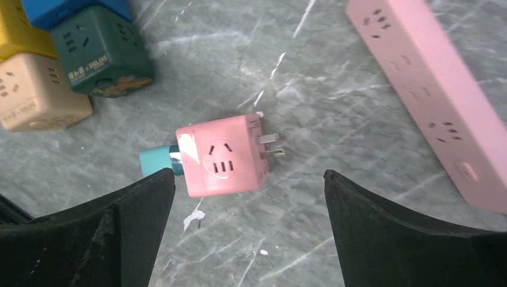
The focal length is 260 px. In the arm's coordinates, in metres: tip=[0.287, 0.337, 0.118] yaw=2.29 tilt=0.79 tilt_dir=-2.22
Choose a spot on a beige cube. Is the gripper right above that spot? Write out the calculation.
Beige cube: at (41, 107)
Spot straight below the gripper: (272, 153)
Offset right in the image ≈ -0.199 m
Offset up in the image ≈ 0.043 m
Image right, in the arm's axes = (cos(yaw), sin(yaw)) = (cos(2.29), sin(2.29)) = (-0.659, 0.752)
Image up, in the arm's axes = (-sin(yaw), cos(yaw)) = (-0.752, -0.659)
Move = offset right × image right + offset up × image up = -0.199 × (-0.659, 0.752) + 0.043 × (-0.752, -0.659) = (0.099, -0.178) m
Target = tip + move = (0.287, 0.337) + (0.099, -0.178) = (0.386, 0.159) m
Distance to move = √(0.099² + (-0.178)²) = 0.204 m
Lined up (within 0.02 m)? 0.204 ≥ 0.02, so no
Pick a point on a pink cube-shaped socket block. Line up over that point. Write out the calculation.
Pink cube-shaped socket block: at (224, 153)
Spot straight below the gripper: (272, 153)
Offset right in the image ≈ -0.030 m
Offset up in the image ≈ 0.005 m
Image right, in the arm's axes = (cos(yaw), sin(yaw)) = (cos(2.29), sin(2.29)) = (-0.659, 0.752)
Image up, in the arm's axes = (-sin(yaw), cos(yaw)) = (-0.752, -0.659)
Move = offset right × image right + offset up × image up = -0.030 × (-0.659, 0.752) + 0.005 × (-0.752, -0.659) = (0.016, -0.026) m
Target = tip + move = (0.287, 0.337) + (0.016, -0.026) = (0.303, 0.311) m
Distance to move = √(0.016² + (-0.026)²) = 0.031 m
Lined up before moving (within 0.02 m)? 0.031 ≥ 0.02, so no
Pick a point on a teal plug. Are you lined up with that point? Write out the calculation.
Teal plug: at (159, 158)
Spot straight below the gripper: (272, 153)
Offset right in the image ≈ -0.093 m
Offset up in the image ≈ -0.001 m
Image right, in the arm's axes = (cos(yaw), sin(yaw)) = (cos(2.29), sin(2.29)) = (-0.659, 0.752)
Image up, in the arm's axes = (-sin(yaw), cos(yaw)) = (-0.752, -0.659)
Move = offset right × image right + offset up × image up = -0.093 × (-0.659, 0.752) + (-0.001) × (-0.752, -0.659) = (0.062, -0.069) m
Target = tip + move = (0.287, 0.337) + (0.062, -0.069) = (0.349, 0.268) m
Distance to move = √(0.062² + (-0.069)²) = 0.093 m
Lined up (within 0.02 m)? 0.093 ≥ 0.02, so no
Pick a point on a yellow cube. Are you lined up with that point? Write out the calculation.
Yellow cube: at (23, 39)
Spot straight below the gripper: (272, 153)
Offset right in the image ≈ -0.217 m
Offset up in the image ≈ 0.103 m
Image right, in the arm's axes = (cos(yaw), sin(yaw)) = (cos(2.29), sin(2.29)) = (-0.659, 0.752)
Image up, in the arm's axes = (-sin(yaw), cos(yaw)) = (-0.752, -0.659)
Move = offset right × image right + offset up × image up = -0.217 × (-0.659, 0.752) + 0.103 × (-0.752, -0.659) = (0.066, -0.231) m
Target = tip + move = (0.287, 0.337) + (0.066, -0.231) = (0.353, 0.106) m
Distance to move = √(0.066² + (-0.231)²) = 0.240 m
Lined up (within 0.02 m)? 0.240 ≥ 0.02, so no
